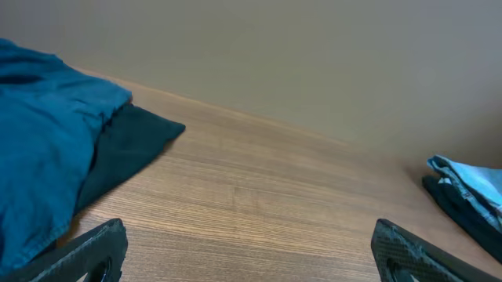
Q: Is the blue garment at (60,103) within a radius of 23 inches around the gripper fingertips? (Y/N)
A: Y.
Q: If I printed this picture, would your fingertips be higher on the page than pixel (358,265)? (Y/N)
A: Y.
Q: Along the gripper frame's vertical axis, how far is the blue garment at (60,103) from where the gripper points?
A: Down: 1.4 inches.
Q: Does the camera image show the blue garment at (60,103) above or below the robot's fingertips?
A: Above.
